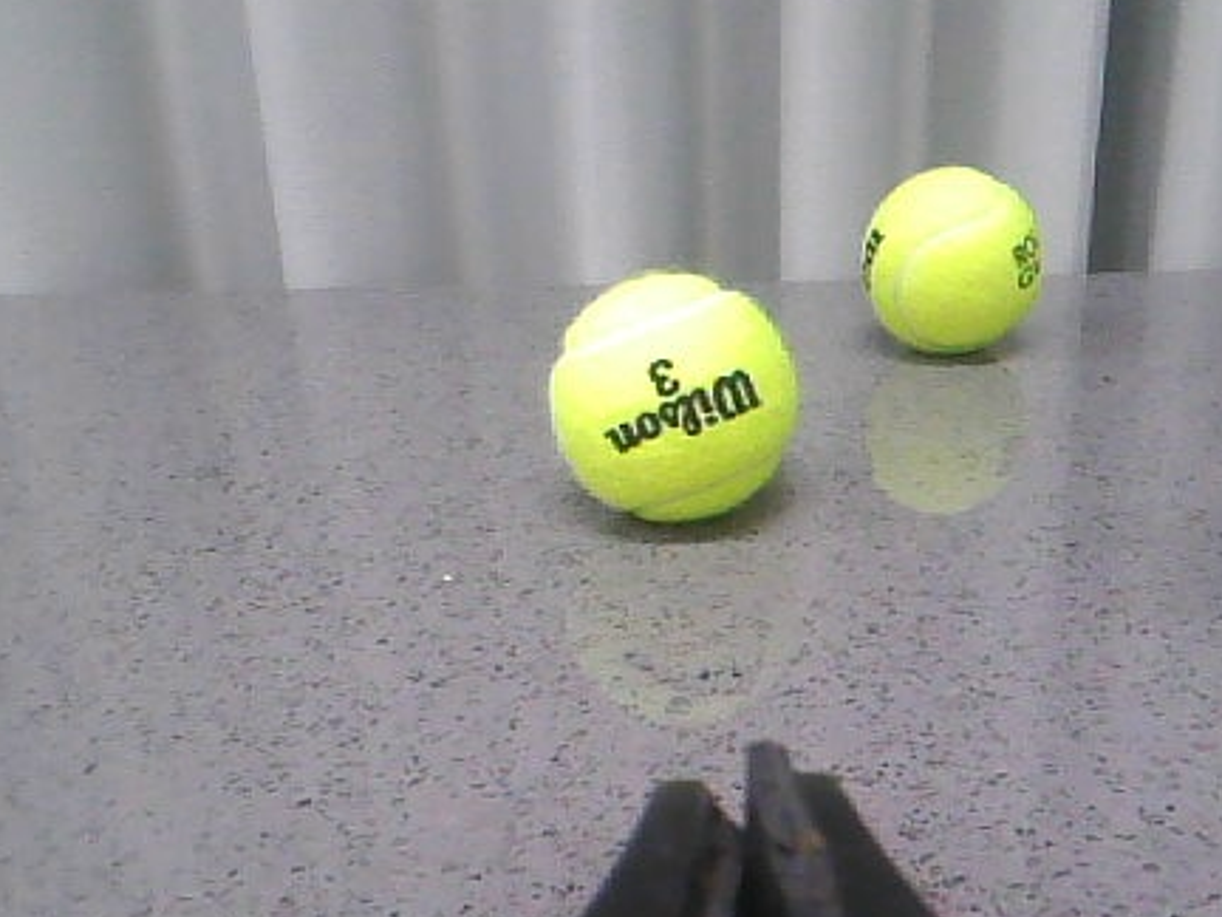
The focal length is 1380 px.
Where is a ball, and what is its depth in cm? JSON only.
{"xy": [674, 377], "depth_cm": 35.9}
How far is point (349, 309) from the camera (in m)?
0.63
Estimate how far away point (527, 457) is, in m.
0.45
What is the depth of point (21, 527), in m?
0.41
